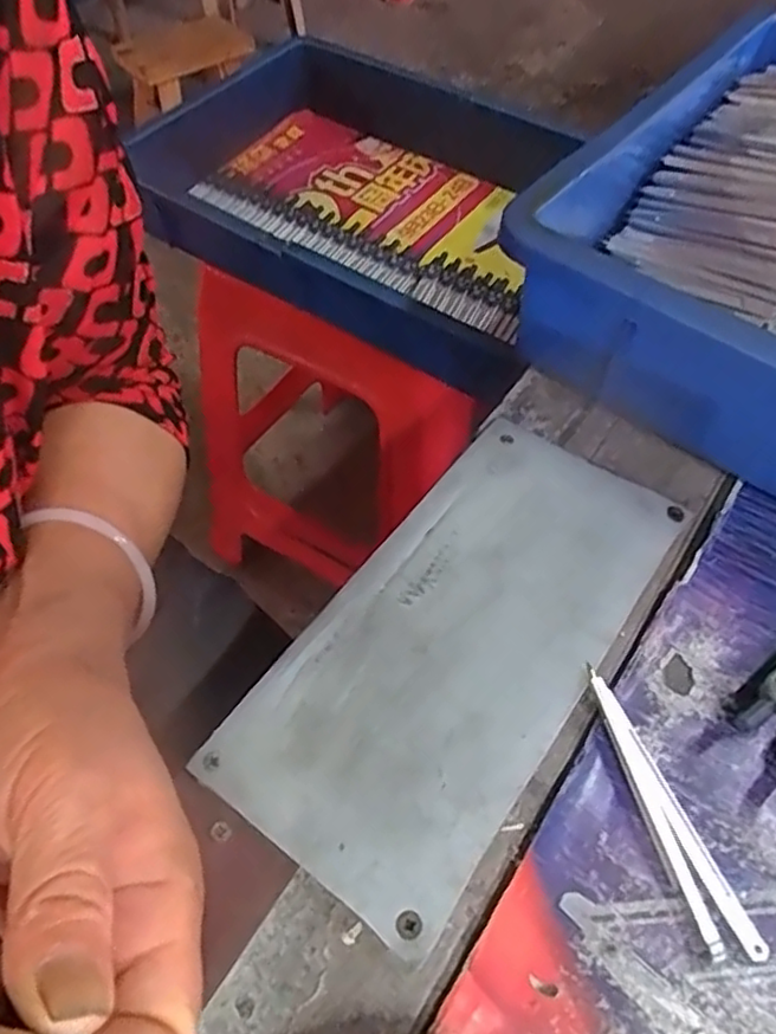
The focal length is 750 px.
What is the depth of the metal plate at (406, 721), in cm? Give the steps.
Opposite edges: (636, 484), (299, 866)
Physical span ≈ 19.1 cm
Apparent span = √((636 − 299)² + (866 − 484)²) = 509 px
Distance = focal length × physical span / apparent span = 750 × 19.1 / 509 = 28.1 cm
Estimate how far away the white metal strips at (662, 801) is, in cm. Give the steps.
Opposite edges: (588, 667), (766, 961)
Physical span ≈ 11.4 cm
Apparent span = √((766 − 588)² + (961 − 667)²) = 344 px
Distance = focal length × physical span / apparent span = 750 × 11.4 / 344 = 24.9 cm
